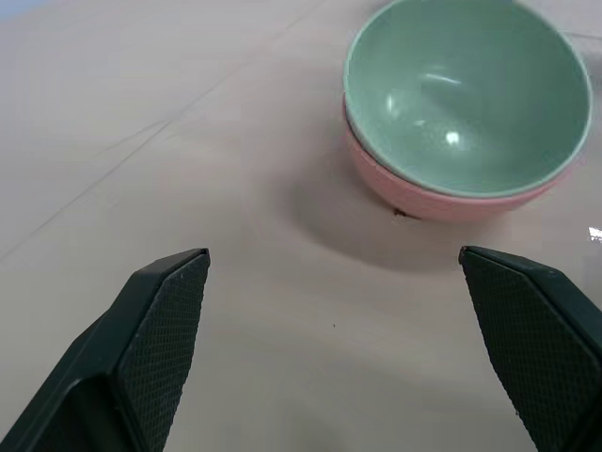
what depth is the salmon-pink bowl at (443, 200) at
It's about 18.7 cm away.
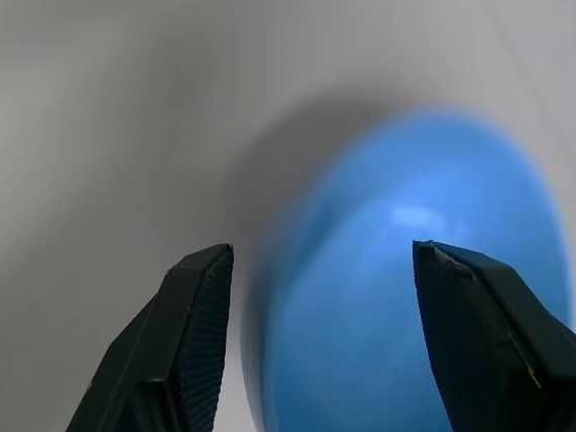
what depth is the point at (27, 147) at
It's about 11.9 cm away.
